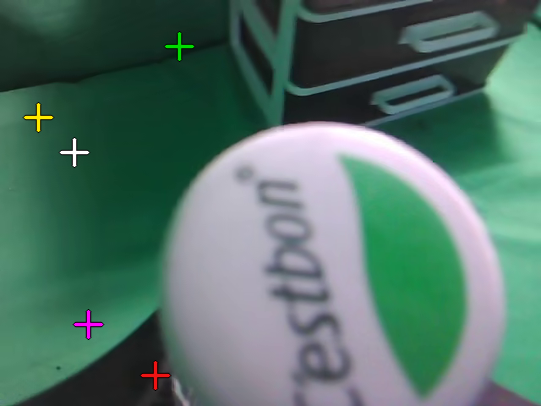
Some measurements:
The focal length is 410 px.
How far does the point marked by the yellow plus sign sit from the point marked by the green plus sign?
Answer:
Around 8.8 in, point to point.
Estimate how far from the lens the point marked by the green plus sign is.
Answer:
I'd estimate 25.1 in.
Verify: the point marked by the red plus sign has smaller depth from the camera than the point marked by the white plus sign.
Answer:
yes
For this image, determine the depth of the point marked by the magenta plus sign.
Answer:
Maybe 16.3 in.
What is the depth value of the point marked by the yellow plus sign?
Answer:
Its depth is about 22.0 in.
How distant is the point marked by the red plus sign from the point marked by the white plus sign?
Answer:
About 20.4 in apart.
